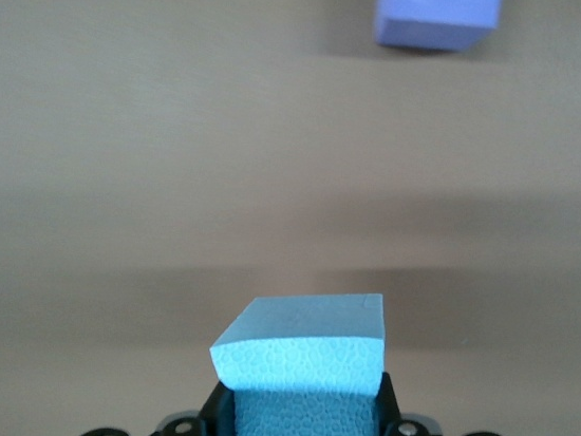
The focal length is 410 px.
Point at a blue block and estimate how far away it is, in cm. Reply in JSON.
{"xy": [299, 359], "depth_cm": 13.5}
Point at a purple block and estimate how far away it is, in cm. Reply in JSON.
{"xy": [450, 20], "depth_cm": 21.6}
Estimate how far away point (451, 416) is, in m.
0.34
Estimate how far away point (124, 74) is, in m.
0.28
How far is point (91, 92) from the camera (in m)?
0.28
